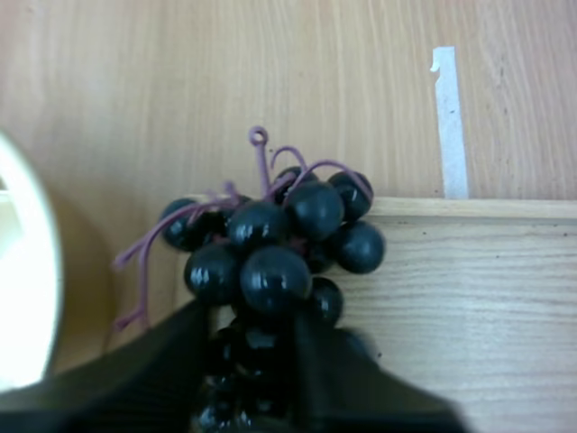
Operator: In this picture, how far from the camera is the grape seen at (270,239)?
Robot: 10.8 centimetres
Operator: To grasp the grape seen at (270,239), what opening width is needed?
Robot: 2.0 centimetres
